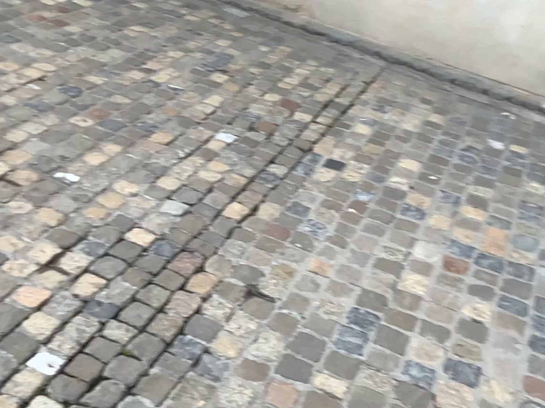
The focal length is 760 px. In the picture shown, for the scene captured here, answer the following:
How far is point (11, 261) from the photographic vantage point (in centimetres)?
214

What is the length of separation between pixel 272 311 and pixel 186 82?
1.60 meters

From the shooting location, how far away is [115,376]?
73.7 inches

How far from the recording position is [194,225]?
2502 millimetres

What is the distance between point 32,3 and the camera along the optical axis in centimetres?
398

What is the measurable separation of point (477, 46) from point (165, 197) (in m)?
2.31

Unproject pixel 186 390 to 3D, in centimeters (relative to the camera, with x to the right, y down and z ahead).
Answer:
(-21, 46, 188)

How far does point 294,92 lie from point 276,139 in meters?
0.54

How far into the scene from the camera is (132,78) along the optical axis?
340cm

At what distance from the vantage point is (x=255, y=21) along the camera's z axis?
14.7 ft

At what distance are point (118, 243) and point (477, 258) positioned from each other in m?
1.22

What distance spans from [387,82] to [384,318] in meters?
2.01

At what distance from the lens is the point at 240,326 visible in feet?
6.99

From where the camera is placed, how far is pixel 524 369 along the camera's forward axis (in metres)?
2.18

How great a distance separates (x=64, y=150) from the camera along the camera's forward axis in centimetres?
274

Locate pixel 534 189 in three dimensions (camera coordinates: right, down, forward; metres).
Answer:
(1.09, -0.06, 3.21)

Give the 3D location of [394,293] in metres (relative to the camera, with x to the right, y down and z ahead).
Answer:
(0.38, 0.28, 2.39)
